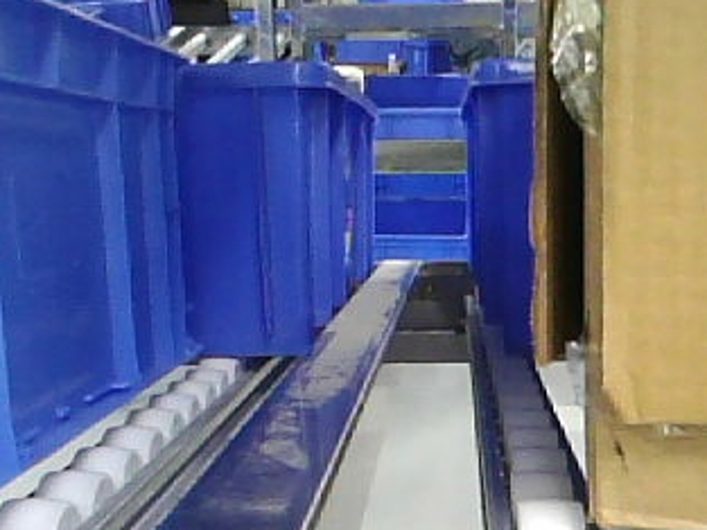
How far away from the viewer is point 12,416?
0.368 m

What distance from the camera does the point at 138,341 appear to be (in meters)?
0.533

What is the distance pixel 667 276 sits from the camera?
318 millimetres

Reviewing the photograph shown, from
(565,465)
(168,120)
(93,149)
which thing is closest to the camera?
(565,465)

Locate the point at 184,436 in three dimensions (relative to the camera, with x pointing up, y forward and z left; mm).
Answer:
(-76, 498, 76)

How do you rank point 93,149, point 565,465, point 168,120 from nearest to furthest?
point 565,465
point 93,149
point 168,120

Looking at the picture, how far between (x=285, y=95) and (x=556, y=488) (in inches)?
12.55

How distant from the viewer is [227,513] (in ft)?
1.340

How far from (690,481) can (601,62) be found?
128 millimetres

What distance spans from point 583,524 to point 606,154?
11.9cm

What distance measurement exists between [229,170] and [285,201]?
0.036m

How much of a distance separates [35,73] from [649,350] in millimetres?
238

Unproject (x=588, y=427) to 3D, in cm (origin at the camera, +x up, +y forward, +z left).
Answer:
(-5.1, 34.7, -7.4)

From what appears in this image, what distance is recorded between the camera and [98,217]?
1.597ft

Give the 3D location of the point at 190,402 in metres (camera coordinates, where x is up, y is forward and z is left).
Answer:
(-0.067, 0.544, 0.079)

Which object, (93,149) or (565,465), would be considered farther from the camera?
(93,149)

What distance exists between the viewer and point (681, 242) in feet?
1.040

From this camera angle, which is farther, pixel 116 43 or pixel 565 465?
pixel 116 43

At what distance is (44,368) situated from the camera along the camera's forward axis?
1.371 feet

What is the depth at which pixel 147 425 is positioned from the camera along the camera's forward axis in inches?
19.02

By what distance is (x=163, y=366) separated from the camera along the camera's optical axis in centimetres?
57.8

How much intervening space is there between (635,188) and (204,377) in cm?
34.2
